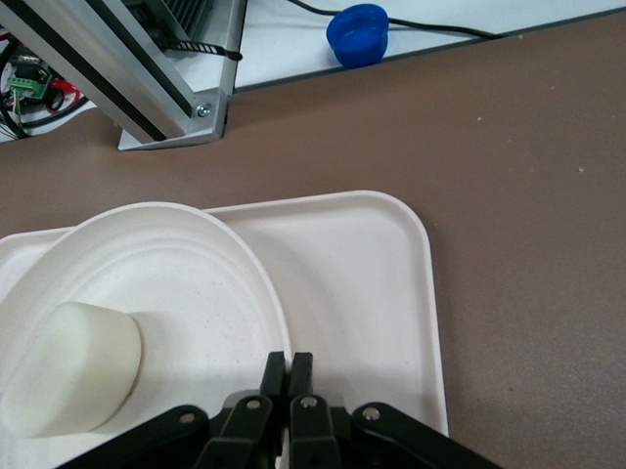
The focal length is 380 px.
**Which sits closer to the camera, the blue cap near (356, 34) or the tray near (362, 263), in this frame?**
The tray

